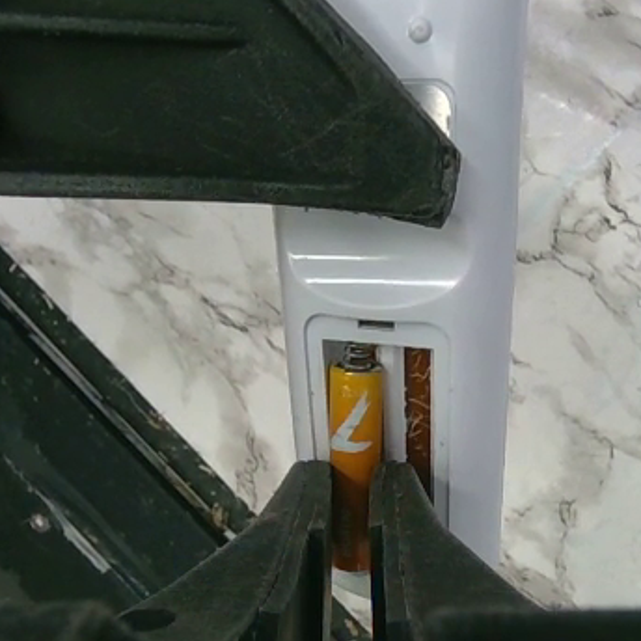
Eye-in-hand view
What forward distance along the gripper's axis separates the fingertips from the small orange-copper cylindrical battery at (354,377)? Roughly is fine. Spell it out.
=> nine millimetres
gripper axis vs the small orange-copper cylindrical battery at (354,377): inside 40 millimetres? True or false?
=> true
